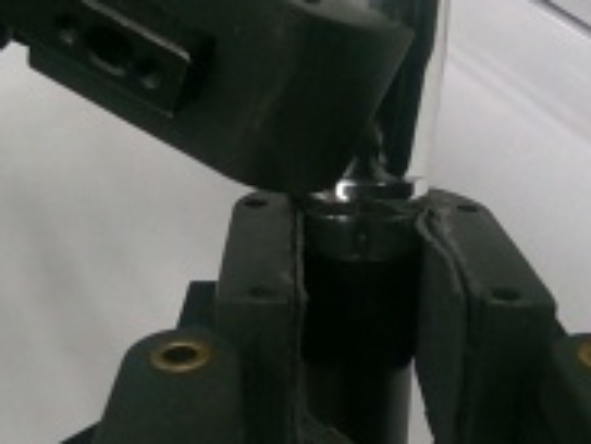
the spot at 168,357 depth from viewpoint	7.1 centimetres
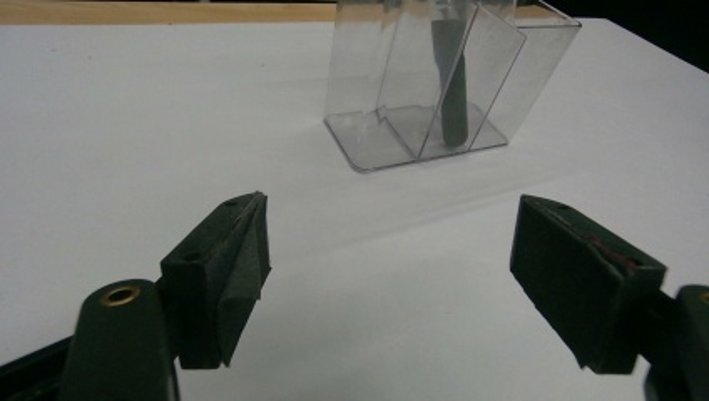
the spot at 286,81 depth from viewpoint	27.7 centimetres
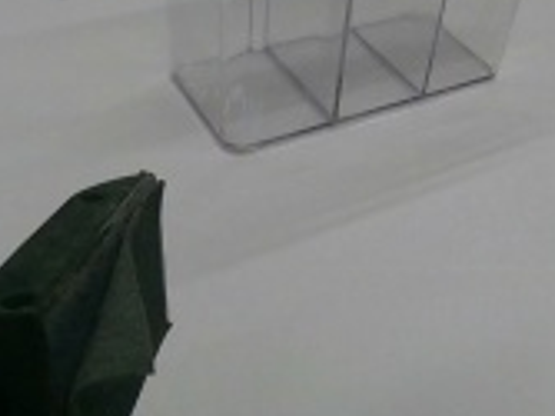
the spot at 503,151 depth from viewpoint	26.6 centimetres
